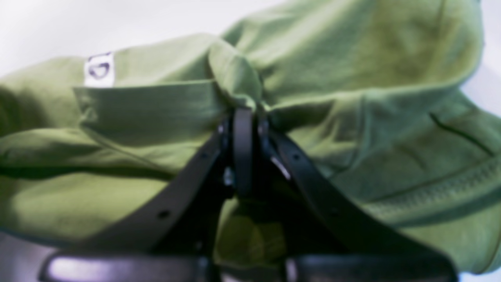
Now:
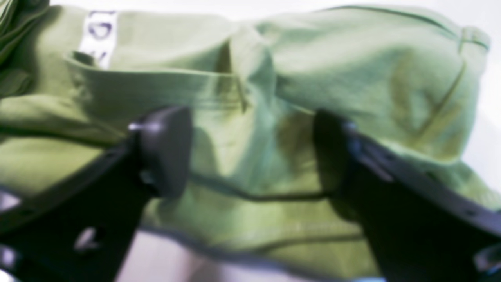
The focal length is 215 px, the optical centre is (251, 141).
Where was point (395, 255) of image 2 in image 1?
on the gripper
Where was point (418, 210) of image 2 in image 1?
on the gripper
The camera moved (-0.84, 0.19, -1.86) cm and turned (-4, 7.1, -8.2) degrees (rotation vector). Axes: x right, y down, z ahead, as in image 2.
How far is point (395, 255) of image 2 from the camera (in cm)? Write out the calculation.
Match in image 1: it moves with the camera, so can't triangulate
Depth ≈ 6.3 cm
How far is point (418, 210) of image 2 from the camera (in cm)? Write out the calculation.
Match in image 1: it moves with the camera, so can't triangulate
Depth ≈ 5.3 cm
